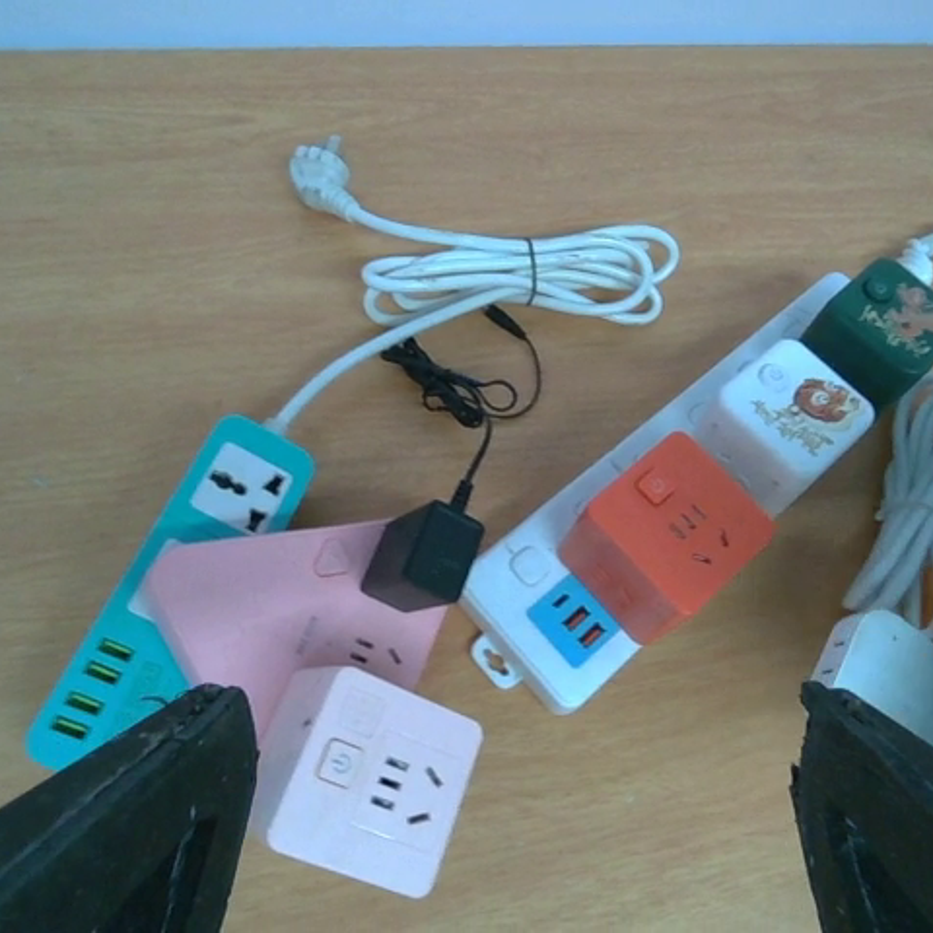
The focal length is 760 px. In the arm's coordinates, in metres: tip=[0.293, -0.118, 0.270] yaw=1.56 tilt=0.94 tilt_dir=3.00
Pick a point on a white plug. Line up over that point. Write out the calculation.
White plug: pixel (364, 762)
Going straight down, the gripper lands at: (434, 802)
Offset right in the picture ≈ -0.024 m
Offset up in the picture ≈ 0.012 m
Picture right, in the arm's axes = (cos(yaw), sin(yaw)) = (cos(1.56), sin(1.56)) = (0.011, 1.000)
Picture up, in the arm's axes = (-sin(yaw), cos(yaw)) = (-1.000, 0.011)
Move = offset right · picture right + offset up · picture up = -0.024 · (0.011, 1.000) + 0.012 · (-1.000, 0.011) = (-0.012, -0.024) m
New position = tip + move = (0.293, -0.118) + (-0.012, -0.024) = (0.281, -0.142) m
Length of the move = √((-0.012)² + (-0.024)²) = 0.027 m
Already lined up (within 0.02 m)? 0.027 ≥ 0.02, so no
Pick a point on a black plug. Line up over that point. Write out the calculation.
Black plug: pixel (430, 545)
Going straight down, the gripper lands at: (434, 802)
Offset right in the picture ≈ -0.007 m
Offset up in the picture ≈ 0.089 m
Picture right, in the arm's axes = (cos(yaw), sin(yaw)) = (cos(1.56), sin(1.56)) = (0.011, 1.000)
Picture up, in the arm's axes = (-sin(yaw), cos(yaw)) = (-1.000, 0.011)
Move = offset right · picture right + offset up · picture up = -0.007 · (0.011, 1.000) + 0.089 · (-1.000, 0.011) = (-0.089, -0.006) m
New position = tip + move = (0.293, -0.118) + (-0.089, -0.006) = (0.204, -0.124) m
Length of the move = √((-0.089)² + (-0.006)²) = 0.089 m
Already lined up (within 0.02 m)? 0.089 ≥ 0.02, so no
